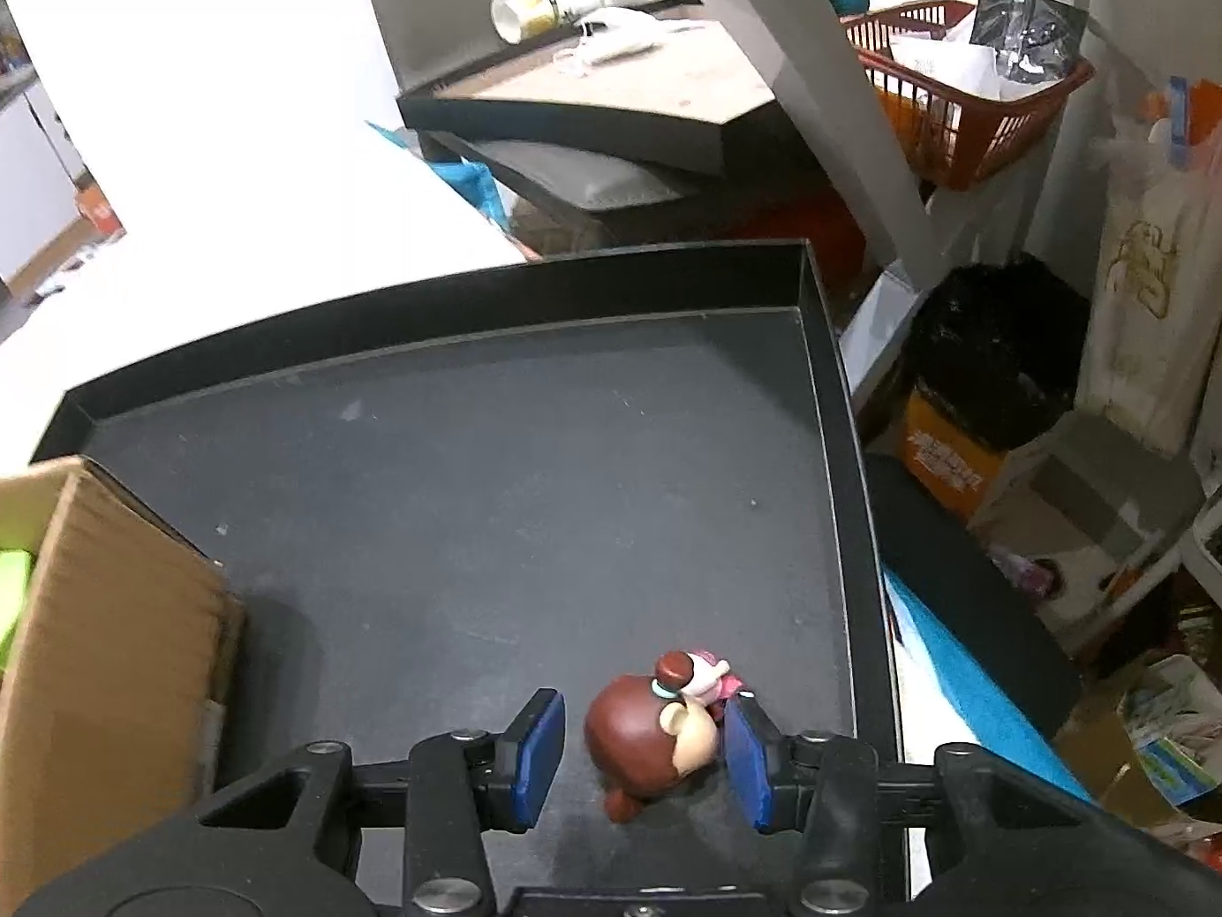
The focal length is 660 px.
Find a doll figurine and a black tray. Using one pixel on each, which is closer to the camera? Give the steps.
Doll figurine: pixel (650, 731), depth ≈ 14.2 cm
Black tray: pixel (458, 493), depth ≈ 23.7 cm
Depths: 14.2 < 23.7
Closer: doll figurine
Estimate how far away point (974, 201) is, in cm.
42.3
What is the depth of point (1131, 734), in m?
0.400
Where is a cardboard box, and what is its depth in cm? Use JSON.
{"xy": [110, 572], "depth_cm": 14.7}
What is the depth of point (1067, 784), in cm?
17.8
